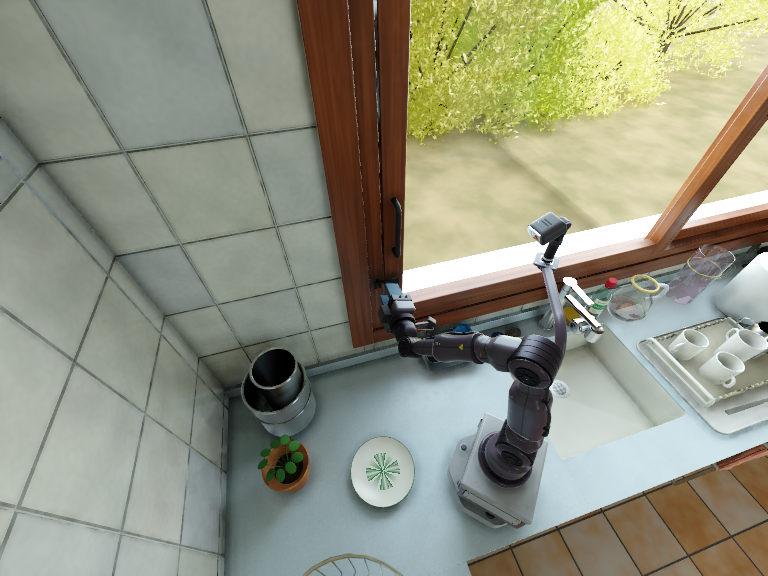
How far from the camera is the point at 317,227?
78.7 cm

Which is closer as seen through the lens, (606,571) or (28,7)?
(28,7)

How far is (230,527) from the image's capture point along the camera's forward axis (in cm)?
91.1

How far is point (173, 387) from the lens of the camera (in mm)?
809

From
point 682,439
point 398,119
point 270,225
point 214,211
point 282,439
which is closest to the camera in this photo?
point 398,119

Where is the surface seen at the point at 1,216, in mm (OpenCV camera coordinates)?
(-525, -98, 457)

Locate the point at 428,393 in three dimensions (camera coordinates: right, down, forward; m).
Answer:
(0.155, 0.367, 1.160)

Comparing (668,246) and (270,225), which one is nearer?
(270,225)

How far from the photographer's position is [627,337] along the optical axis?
4.261 feet

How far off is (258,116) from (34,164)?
1.182 ft

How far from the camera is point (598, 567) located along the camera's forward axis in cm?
153.5

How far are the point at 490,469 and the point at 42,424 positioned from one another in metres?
0.848

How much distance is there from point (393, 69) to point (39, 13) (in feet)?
1.606

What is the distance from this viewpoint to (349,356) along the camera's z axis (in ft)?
3.968

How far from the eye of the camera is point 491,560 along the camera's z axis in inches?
61.40

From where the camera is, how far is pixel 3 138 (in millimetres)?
489

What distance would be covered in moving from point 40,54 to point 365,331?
2.950ft

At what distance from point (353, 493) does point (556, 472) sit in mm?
601

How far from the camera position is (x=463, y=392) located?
1.160 m

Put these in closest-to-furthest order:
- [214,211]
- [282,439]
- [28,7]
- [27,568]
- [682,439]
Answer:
[27,568]
[28,7]
[214,211]
[282,439]
[682,439]

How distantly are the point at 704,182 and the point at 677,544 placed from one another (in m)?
1.684

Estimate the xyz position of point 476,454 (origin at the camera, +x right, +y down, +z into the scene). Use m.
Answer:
(0.239, 0.430, 0.861)

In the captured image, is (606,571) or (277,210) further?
(606,571)
